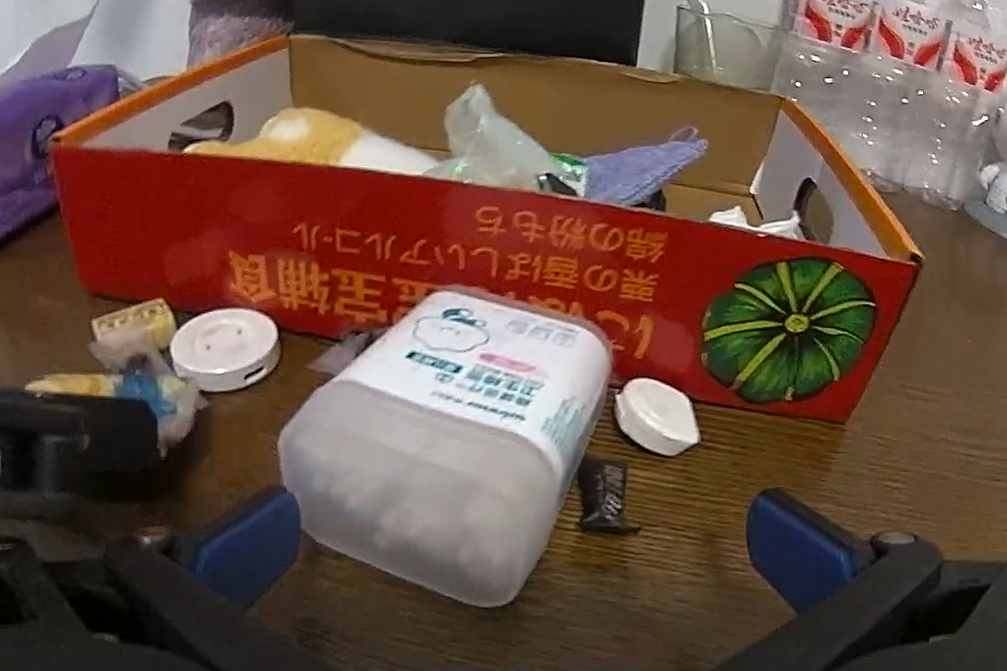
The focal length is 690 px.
> Could you check which is nearer to the camera, the white plastic tub seen at [449, 433] or the white cap seen at [655, 415]? Reply in plain English.
It's the white plastic tub.
> Could you check which is nearer to the camera, the dark sachet seen at [605, 491] or the red cardboard box seen at [430, 256]? Reply in plain English.
It's the dark sachet.
> need width of the white plastic tub seen at [449, 433]
Use mm. Reply in plain English.
I'd estimate 66 millimetres.
> what depth is the white round disc seen at [223, 351] at
Use mm. Reply in plain English.
Around 229 millimetres.
